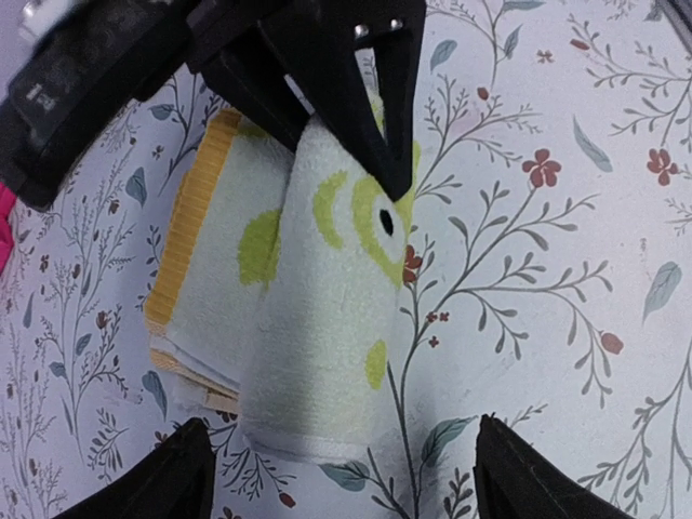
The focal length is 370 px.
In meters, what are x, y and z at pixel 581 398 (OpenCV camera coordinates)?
(0.090, 0.055, 0.112)

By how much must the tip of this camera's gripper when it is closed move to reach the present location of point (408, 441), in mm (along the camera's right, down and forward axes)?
(25, 21, 35)

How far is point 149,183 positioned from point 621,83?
27.9 cm

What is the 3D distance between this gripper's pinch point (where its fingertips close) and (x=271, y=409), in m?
0.02

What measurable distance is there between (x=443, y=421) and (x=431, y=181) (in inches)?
3.90

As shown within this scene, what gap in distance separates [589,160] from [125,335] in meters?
0.26

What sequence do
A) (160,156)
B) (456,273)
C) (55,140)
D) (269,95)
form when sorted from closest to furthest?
(55,140)
(269,95)
(456,273)
(160,156)

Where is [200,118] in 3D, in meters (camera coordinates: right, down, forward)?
(-0.091, -0.087, 0.213)

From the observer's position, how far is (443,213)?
0.489 ft

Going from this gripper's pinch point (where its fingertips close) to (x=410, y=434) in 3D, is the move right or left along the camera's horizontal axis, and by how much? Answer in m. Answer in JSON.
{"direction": "right", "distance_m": 0.026}

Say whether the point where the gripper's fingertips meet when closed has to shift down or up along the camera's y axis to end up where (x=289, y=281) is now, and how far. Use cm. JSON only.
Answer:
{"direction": "up", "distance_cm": 4.4}

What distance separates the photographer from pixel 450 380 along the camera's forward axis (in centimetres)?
13.1

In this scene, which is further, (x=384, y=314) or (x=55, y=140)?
(x=384, y=314)

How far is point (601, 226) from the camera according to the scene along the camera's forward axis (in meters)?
0.13

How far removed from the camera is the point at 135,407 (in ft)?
0.56

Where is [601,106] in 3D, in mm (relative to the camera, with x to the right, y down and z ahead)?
(125, -71, 138)

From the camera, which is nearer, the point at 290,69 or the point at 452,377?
the point at 290,69

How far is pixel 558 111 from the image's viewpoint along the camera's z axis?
0.14 metres

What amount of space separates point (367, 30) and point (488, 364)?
0.408 ft

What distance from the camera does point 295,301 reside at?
0.338ft

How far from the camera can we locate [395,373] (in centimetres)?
13.8

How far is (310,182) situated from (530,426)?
11.8 cm

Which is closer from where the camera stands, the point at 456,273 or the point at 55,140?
the point at 55,140

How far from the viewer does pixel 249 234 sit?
14.8 cm

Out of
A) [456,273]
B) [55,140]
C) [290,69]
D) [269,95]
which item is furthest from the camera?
[456,273]

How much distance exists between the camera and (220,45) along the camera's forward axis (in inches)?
4.03

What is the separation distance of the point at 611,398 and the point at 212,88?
0.19 meters
